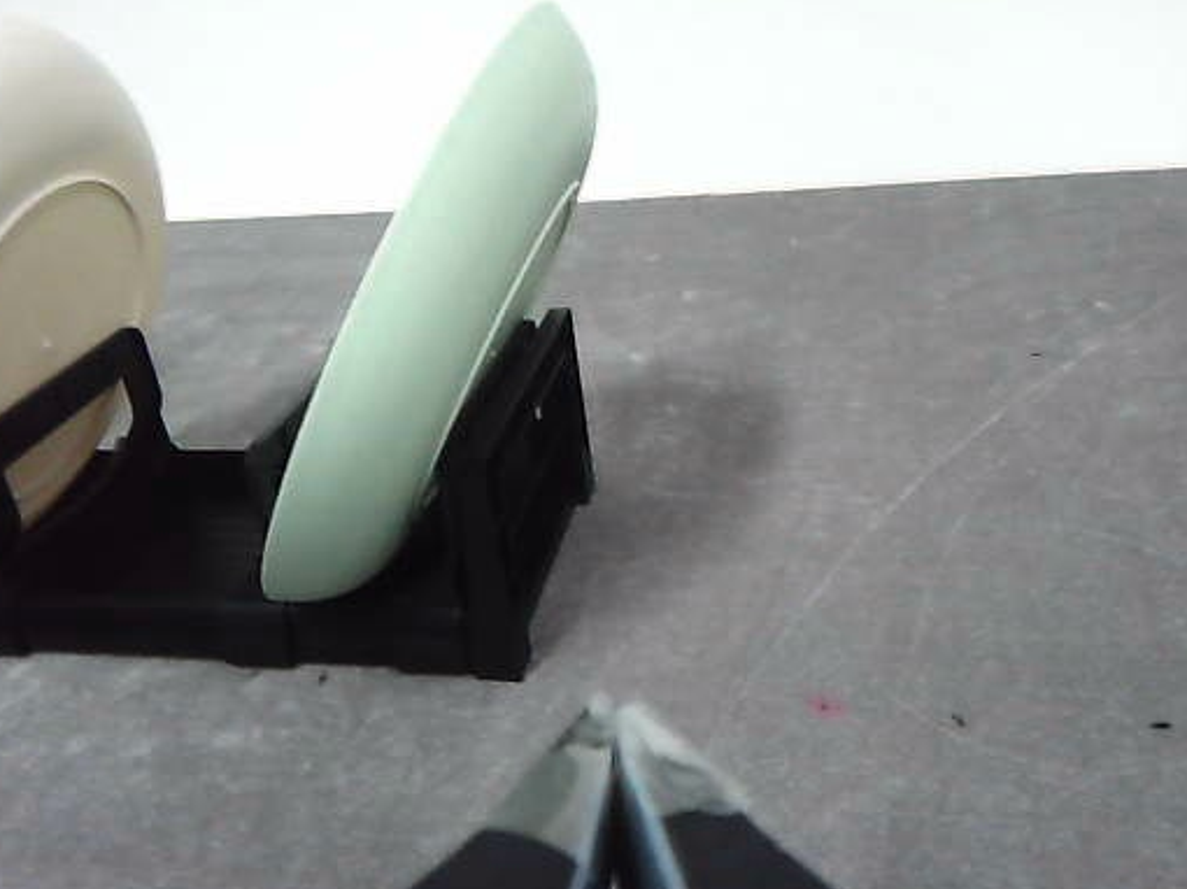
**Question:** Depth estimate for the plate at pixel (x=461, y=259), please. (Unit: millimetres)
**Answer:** ~250 millimetres

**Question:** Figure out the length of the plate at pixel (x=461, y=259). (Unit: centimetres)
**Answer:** ~17.3 centimetres

